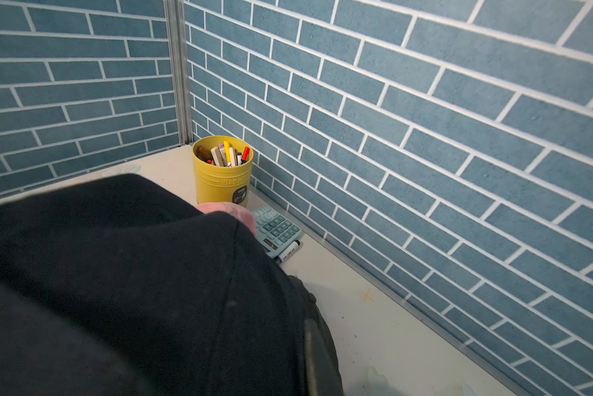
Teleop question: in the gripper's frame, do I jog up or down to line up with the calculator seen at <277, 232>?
Down
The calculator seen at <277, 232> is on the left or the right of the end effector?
Left
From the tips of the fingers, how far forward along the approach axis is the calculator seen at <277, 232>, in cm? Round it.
37 cm
